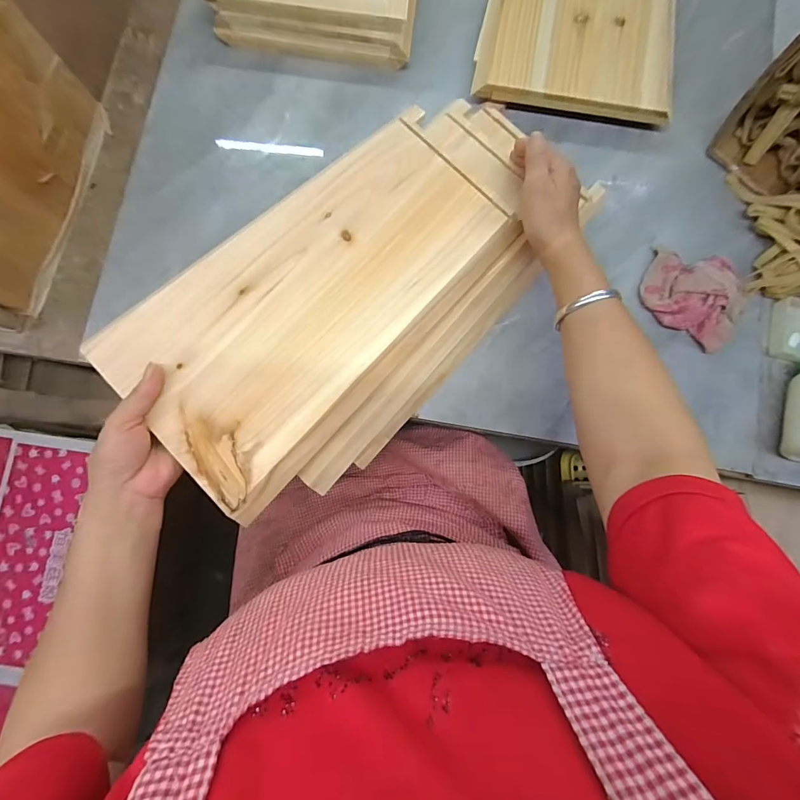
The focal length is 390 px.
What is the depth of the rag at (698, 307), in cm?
46.5
